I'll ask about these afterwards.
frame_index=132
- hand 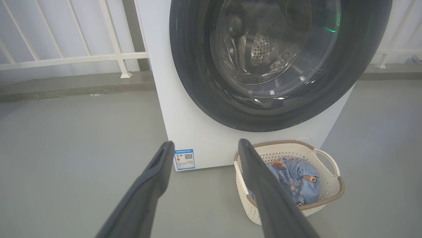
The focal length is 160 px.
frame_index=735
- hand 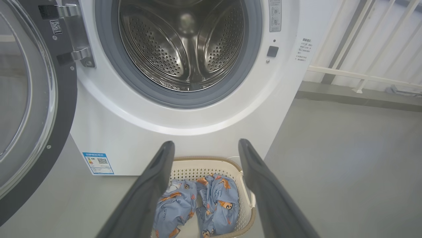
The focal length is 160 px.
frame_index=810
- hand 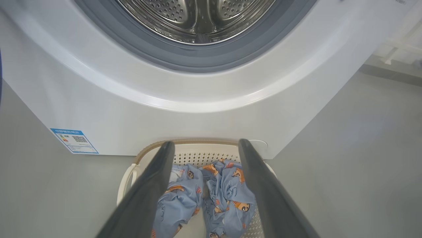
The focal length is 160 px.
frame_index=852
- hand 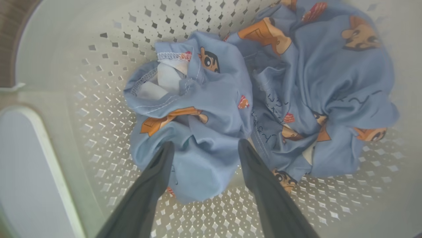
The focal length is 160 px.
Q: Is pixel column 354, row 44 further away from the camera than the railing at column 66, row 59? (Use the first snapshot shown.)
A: No
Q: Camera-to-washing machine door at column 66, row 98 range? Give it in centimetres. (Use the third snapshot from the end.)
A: Roughly 28.6cm
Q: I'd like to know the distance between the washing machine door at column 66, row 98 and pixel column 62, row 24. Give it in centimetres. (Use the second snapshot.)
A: Roughly 12.6cm
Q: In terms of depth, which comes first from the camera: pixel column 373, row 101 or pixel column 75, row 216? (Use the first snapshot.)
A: Pixel column 75, row 216
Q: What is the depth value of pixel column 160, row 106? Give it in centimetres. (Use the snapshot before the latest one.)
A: Roughly 31.3cm
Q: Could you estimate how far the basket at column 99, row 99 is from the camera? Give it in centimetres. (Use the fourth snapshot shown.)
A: Roughly 13.2cm
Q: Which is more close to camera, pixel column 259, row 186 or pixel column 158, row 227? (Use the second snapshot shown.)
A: Pixel column 259, row 186
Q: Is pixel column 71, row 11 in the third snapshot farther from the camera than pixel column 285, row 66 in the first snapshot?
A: No
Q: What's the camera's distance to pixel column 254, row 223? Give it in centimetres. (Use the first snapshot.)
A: Roughly 47.6cm
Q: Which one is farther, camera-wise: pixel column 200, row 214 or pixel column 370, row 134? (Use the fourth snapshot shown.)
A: Pixel column 200, row 214
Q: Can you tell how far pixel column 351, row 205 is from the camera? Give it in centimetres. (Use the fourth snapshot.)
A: Roughly 13.7cm
